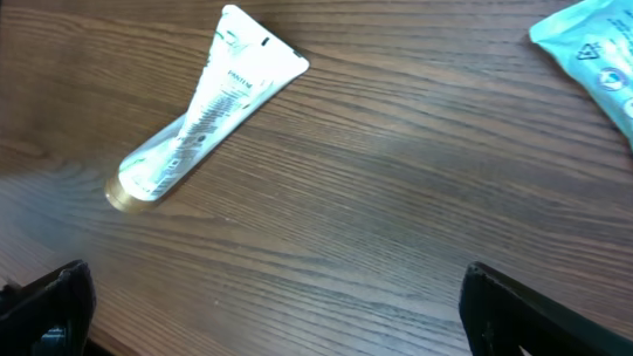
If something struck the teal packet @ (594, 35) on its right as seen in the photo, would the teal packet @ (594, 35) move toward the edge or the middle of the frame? The middle.
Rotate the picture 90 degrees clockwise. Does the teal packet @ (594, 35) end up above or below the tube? Below.
